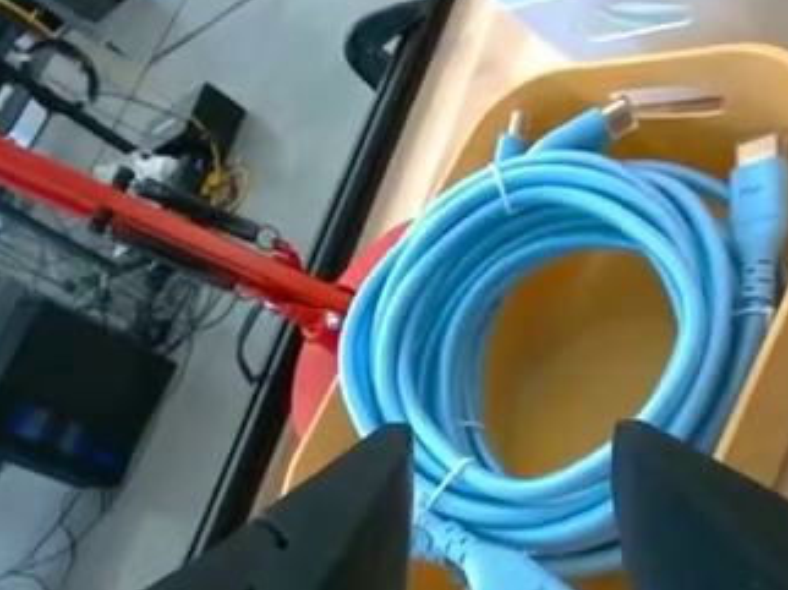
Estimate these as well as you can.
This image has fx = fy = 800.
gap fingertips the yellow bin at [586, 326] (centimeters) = 22.6
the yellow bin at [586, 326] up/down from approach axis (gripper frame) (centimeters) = down 6.2
